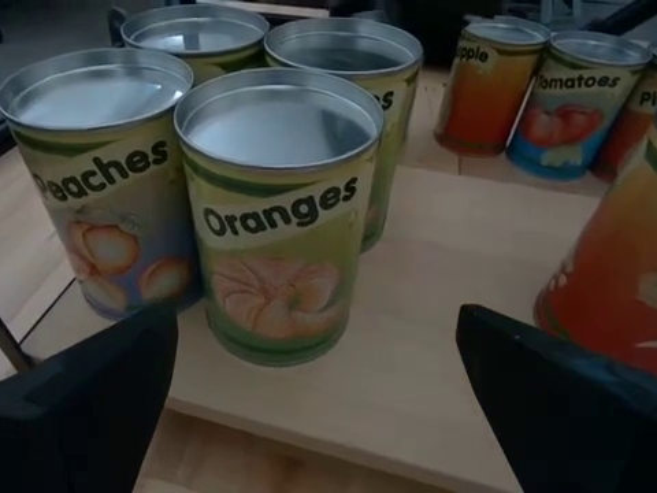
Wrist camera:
Find the distance between the surface at x=598, y=233 and the camera. No need to be exact.
Maybe 18 centimeters.
Depth to the surface at x=615, y=318, please. No need to be exact.
Estimated at 18 centimeters.
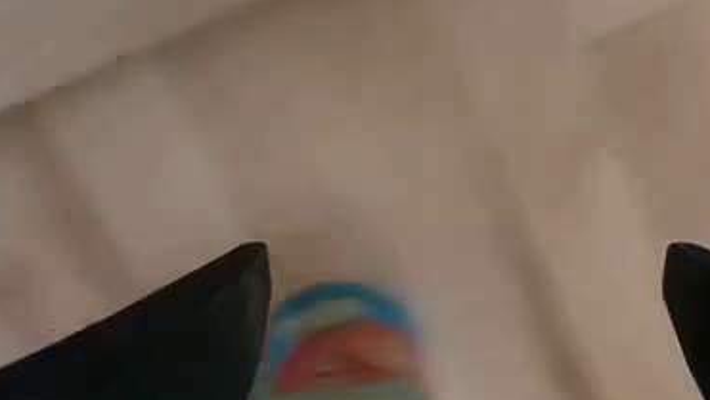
Find the distance between the surface at x=546, y=133 and the camera. No need to be exact.
Maybe 22 centimeters.
Depth to the surface at x=8, y=22, please. No need to be exact.
Estimated at 17 centimeters.
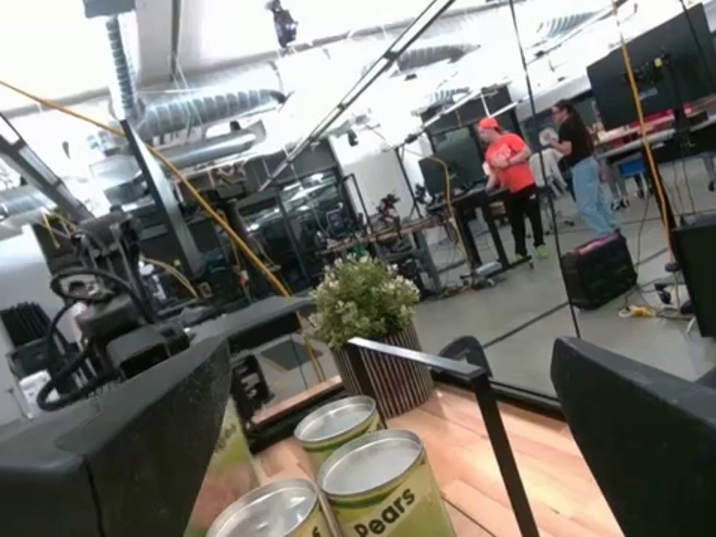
Find the distance between the surface at x=461, y=237 and the camera. No need to be exact.
Maybe 472 centimeters.
Depth to the surface at x=2, y=142, please. No need to be exact.
Estimated at 290 centimeters.
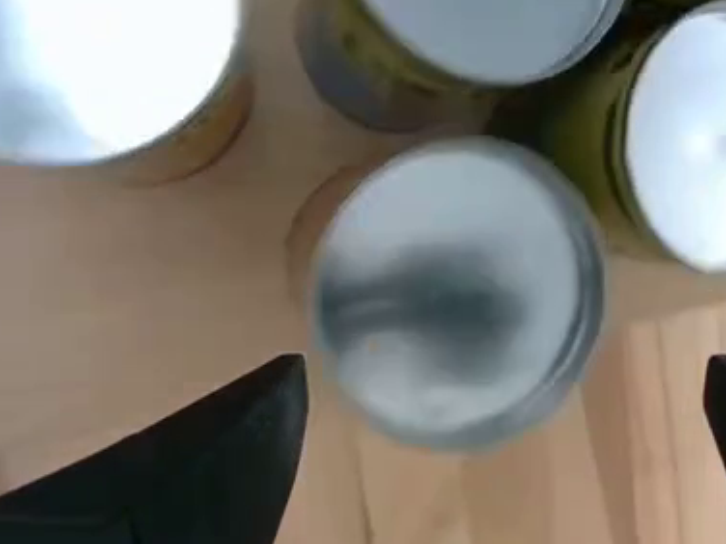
Find the distance between the surface at x=176, y=489 and the camera. No need to be exact.
Maybe 7 centimeters.
Depth to the surface at x=628, y=517, please. No need to be exact.
Estimated at 31 centimeters.
